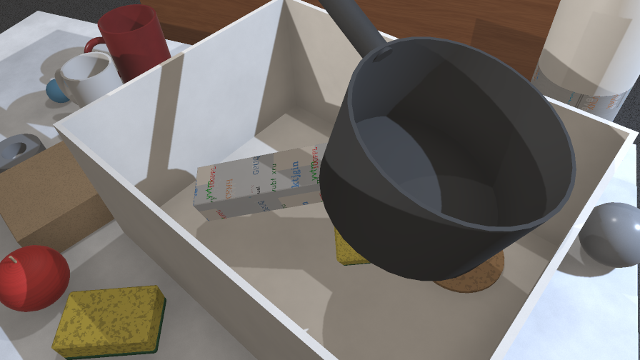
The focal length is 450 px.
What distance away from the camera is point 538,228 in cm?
49.1

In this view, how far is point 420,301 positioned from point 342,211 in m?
0.178

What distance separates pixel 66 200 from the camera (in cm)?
50.5

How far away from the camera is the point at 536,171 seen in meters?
0.356

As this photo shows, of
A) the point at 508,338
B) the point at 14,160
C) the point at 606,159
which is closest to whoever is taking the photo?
the point at 508,338

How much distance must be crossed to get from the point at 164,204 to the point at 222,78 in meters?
0.170

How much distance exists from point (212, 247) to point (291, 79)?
0.261 meters

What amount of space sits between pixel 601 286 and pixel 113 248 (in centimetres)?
53.3

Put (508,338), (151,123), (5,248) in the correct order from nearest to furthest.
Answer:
(508,338) → (151,123) → (5,248)

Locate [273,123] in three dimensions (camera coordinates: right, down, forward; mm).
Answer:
(-67, -81, 644)

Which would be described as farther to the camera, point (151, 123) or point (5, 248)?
point (5, 248)

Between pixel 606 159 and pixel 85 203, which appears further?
pixel 85 203

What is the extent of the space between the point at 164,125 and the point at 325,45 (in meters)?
0.211

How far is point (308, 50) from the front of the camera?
57.3cm

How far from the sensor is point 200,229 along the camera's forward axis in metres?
0.527

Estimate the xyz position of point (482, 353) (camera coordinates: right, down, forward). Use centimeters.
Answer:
(15.1, 16.1, 41.8)

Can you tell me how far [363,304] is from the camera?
17.93 inches

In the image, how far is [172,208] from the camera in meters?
0.551

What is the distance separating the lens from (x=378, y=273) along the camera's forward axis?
47.8cm

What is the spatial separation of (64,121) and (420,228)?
0.330 m

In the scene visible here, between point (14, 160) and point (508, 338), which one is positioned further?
point (14, 160)

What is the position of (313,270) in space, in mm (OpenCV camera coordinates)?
(-7, 97, 484)

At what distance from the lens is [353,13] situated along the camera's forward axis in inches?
13.49
